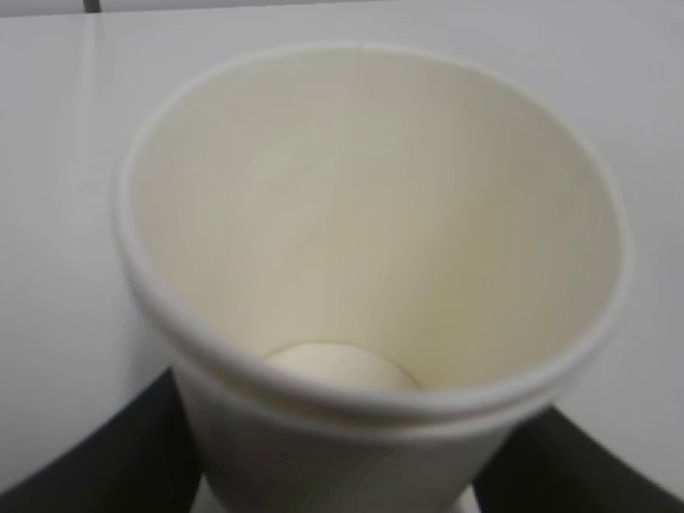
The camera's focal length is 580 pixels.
(1) I'd like the distance from the camera to the point at (209, 32). [m] Digits only.
Solution: 0.305
(2) Which has the larger distance to the camera, the point at (609, 382) or the point at (172, 392)?
Solution: point at (609, 382)
(3) how far is it the point at (209, 32) to the point at (304, 316)
[m] Digits only.
Solution: 0.217
(4) Depth check: which is nearer the camera, the point at (81, 97) or the point at (600, 377)?
Solution: point at (600, 377)
(5) What's the camera depth reading for the point at (304, 316), in m? Digits only.
Solution: 0.145
(6) Range to the point at (645, 58), in m? Digits only.
Solution: 0.328
